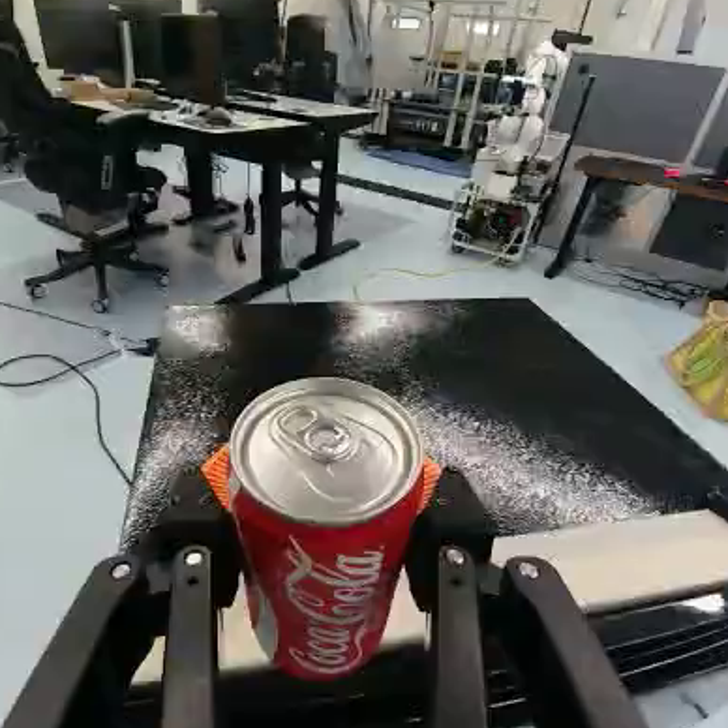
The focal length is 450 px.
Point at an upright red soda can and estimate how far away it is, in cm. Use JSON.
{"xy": [334, 591], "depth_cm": 13.7}
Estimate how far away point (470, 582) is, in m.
0.119
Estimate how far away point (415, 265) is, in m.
2.797
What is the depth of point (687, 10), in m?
2.622
